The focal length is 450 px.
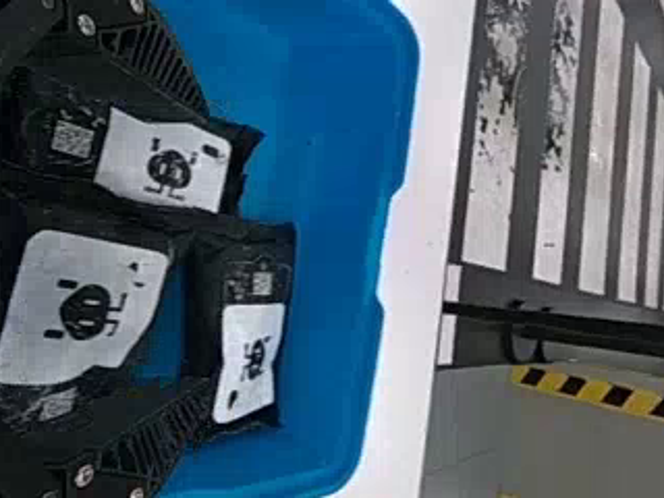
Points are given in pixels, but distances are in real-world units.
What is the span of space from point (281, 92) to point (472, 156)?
169.4 cm

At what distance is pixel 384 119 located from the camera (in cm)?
31.7

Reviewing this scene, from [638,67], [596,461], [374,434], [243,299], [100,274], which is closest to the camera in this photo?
[100,274]

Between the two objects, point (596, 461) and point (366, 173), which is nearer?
point (366, 173)

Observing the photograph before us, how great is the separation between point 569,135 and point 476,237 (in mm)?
1254

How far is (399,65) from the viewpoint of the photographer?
31.8 cm

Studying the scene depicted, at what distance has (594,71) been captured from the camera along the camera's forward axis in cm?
289.4

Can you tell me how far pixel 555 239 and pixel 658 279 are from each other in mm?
2702

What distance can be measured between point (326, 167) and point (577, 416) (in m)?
2.083

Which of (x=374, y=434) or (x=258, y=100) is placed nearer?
(x=258, y=100)

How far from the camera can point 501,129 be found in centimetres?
204.2

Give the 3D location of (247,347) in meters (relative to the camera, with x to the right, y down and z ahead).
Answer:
(-0.050, 0.059, 0.277)

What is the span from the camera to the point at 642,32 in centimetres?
363.9

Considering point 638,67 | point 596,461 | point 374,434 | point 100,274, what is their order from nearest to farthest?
point 100,274 → point 374,434 → point 596,461 → point 638,67

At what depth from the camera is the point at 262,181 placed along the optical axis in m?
0.327

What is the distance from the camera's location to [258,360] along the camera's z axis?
0.285m

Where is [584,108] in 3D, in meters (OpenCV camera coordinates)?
(1.636, -0.912, 2.770)

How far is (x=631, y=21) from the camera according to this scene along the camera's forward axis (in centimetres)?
345.2

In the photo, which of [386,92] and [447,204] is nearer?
[386,92]

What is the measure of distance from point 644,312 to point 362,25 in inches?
184.29

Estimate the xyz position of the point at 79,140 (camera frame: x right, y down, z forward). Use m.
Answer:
(-0.114, -0.050, 0.215)

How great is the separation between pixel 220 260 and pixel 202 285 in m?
0.018

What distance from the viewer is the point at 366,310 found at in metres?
0.302
